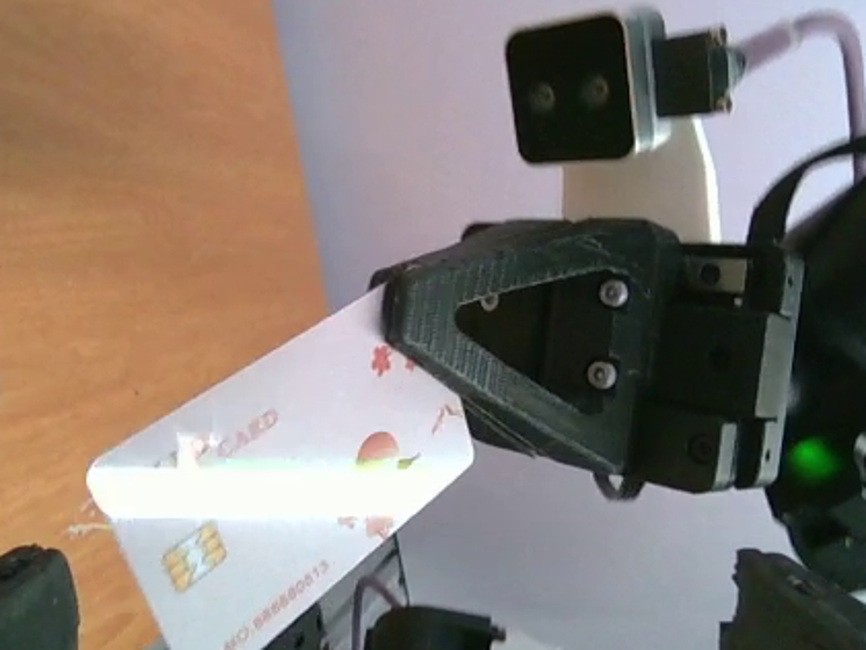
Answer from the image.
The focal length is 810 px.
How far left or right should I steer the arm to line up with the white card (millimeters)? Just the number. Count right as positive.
-27
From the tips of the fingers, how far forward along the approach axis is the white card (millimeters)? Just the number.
53
